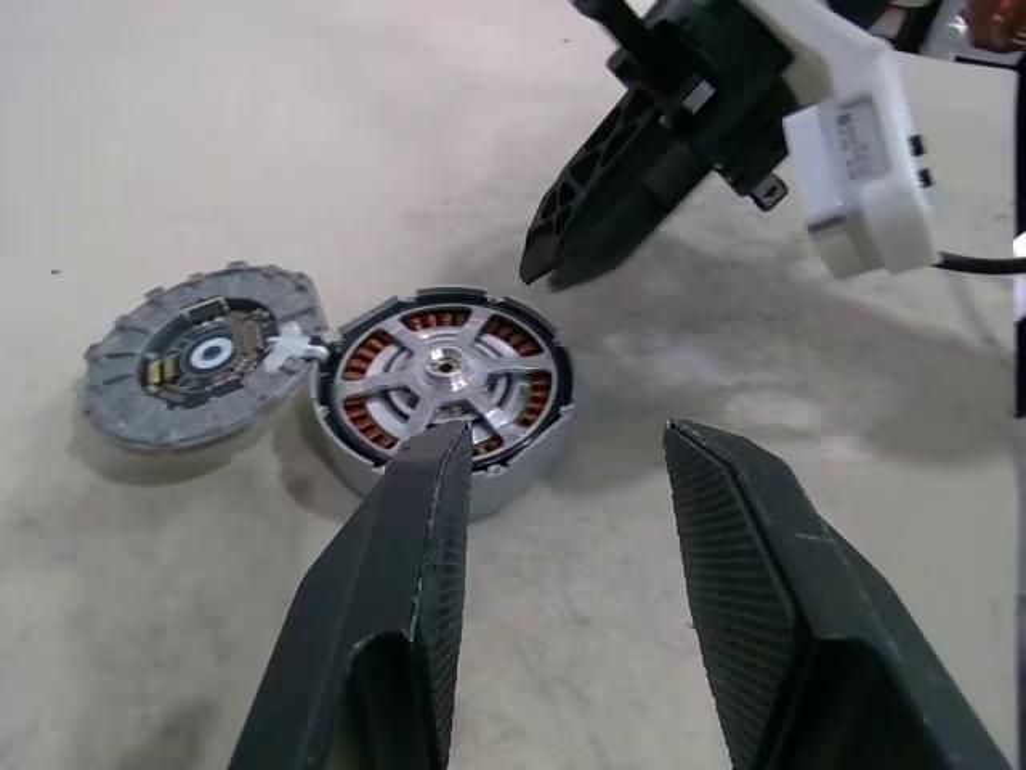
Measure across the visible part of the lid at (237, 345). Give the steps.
Physical span ≈ 8.7 cm
Endpoints: (84, 403), (321, 314)
Apparent span = √((321 − 84)² + (403 − 314)²) = 253 px
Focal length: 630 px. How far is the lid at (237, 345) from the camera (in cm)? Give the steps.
Distance from the camera = focal length × physical span ÷ apparent span = 630 × 8.7 ÷ 253 = 21.7 cm
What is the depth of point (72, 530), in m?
0.207
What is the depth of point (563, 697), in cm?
17.4
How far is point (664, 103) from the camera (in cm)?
19.0
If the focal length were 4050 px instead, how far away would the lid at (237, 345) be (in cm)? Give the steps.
Distance from the camera = focal length × physical span ÷ apparent span = 4050 × 8.7 ÷ 253 = 139.3 cm
